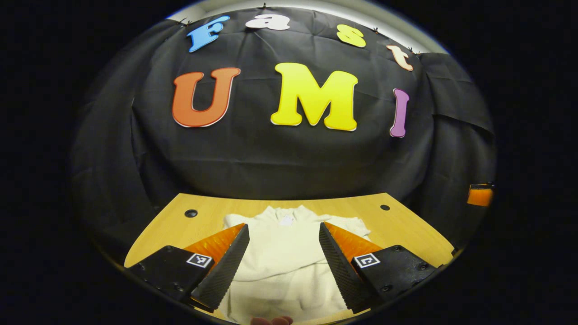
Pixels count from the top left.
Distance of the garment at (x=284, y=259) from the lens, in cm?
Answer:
Its depth is about 26.2 cm.
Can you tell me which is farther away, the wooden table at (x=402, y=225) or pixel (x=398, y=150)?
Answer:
Pixel (x=398, y=150) is the more distant one.
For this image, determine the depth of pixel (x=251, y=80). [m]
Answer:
Depth: 0.428 m.
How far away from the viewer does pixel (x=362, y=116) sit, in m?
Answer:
Its depth is about 0.511 m.
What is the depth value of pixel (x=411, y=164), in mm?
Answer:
About 597 mm.
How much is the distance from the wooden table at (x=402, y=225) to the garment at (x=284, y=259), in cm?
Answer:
I'd say 45.7 cm.
